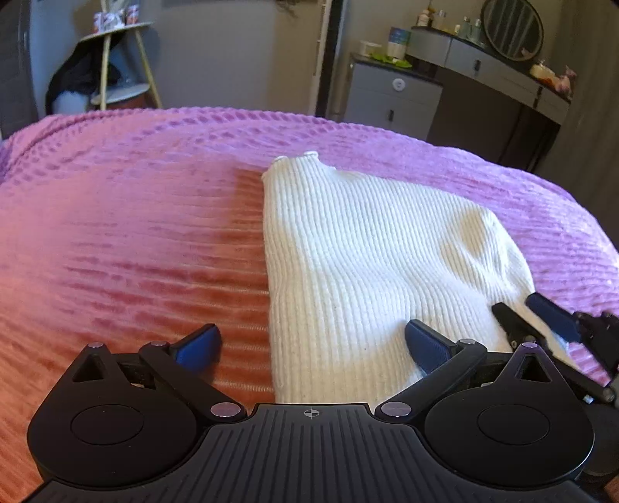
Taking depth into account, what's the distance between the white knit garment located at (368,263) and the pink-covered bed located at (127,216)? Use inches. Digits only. 7.3
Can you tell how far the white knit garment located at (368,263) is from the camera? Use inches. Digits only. 5.9
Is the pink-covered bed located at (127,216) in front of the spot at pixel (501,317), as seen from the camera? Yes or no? No.
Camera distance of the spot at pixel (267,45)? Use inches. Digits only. 48.6
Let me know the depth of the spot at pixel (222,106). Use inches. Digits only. 58.3
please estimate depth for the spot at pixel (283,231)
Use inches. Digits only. 6.4
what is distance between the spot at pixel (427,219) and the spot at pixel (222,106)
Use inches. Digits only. 65.4
